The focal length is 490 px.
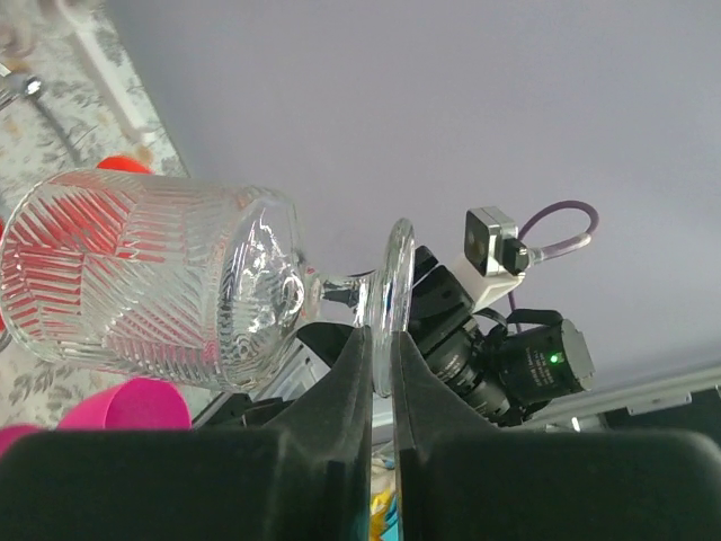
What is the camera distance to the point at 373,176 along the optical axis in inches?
32.05

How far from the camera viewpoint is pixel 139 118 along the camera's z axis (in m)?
0.726

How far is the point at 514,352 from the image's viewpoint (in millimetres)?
368

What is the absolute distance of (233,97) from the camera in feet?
2.755

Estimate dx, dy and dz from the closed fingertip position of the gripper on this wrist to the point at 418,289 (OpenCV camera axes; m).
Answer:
(0.037, -0.006, 0.216)

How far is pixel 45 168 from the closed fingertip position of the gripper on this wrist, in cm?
58.8

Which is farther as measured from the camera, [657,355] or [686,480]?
[657,355]

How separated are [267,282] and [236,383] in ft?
0.099

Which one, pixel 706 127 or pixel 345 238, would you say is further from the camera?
pixel 345 238

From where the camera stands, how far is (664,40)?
2.069ft

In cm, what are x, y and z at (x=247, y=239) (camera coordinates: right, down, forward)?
(-3.1, -0.9, 13.6)

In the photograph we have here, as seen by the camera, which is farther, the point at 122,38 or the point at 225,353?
the point at 122,38

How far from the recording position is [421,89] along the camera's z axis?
2.461ft

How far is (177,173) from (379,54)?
370 mm

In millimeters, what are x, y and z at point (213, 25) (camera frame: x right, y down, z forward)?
(-241, -403, 813)

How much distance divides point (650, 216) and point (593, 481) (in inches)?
31.63

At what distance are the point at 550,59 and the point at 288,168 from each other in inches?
17.74

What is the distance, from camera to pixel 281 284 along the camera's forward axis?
0.458 ft

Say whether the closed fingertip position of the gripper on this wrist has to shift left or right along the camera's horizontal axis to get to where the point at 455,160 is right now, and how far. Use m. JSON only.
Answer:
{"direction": "right", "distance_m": 0.145}

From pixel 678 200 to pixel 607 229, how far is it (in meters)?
0.106

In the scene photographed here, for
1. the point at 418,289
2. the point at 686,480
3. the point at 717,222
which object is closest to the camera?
the point at 686,480

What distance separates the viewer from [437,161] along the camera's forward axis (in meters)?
0.776

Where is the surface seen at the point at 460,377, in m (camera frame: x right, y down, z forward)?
(0.077, 0.082, 0.366)

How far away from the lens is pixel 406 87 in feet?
2.481

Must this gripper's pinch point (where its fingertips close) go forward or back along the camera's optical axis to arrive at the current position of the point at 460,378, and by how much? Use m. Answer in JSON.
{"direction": "forward", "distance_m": 0.218}

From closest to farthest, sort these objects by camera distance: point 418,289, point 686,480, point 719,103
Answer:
1. point 686,480
2. point 418,289
3. point 719,103

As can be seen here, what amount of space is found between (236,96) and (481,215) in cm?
62.1
